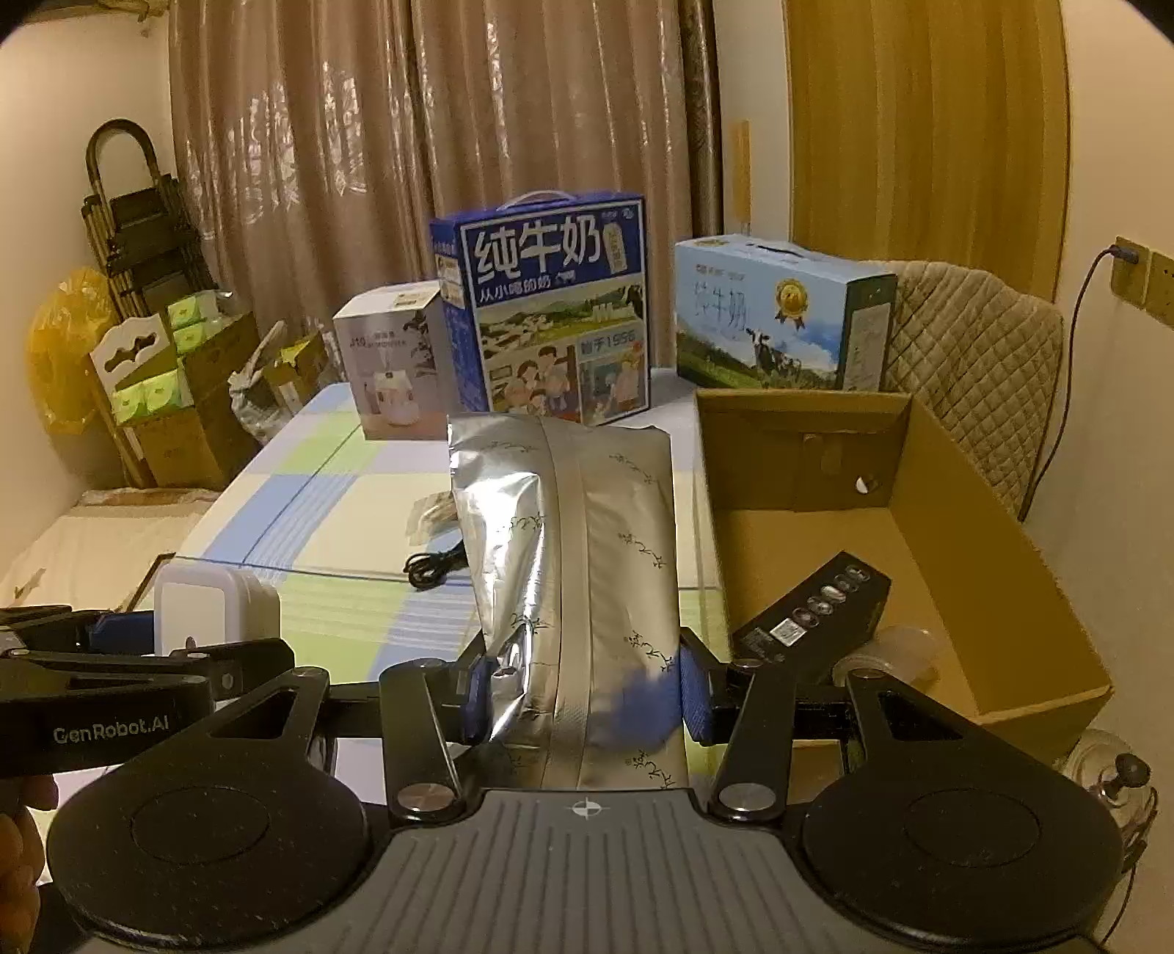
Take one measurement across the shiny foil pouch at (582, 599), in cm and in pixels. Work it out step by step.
Actual size ~ 4.8 cm
Edges: (477, 605), (677, 595)
Size in the image = sqrt((677 - 477)**2 + (605 - 595)**2) = 200 px
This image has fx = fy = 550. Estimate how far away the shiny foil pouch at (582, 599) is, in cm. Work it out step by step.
Distance = focal length * actual size / size in the image = 550 * 4.8 / 200 = 13.2 cm
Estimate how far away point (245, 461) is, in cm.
128.9
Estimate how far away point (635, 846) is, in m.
0.050
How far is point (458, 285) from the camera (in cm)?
52.0
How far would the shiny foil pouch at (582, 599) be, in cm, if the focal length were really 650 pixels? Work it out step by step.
Distance = focal length * actual size / size in the image = 650 * 4.8 / 200 = 15.6 cm
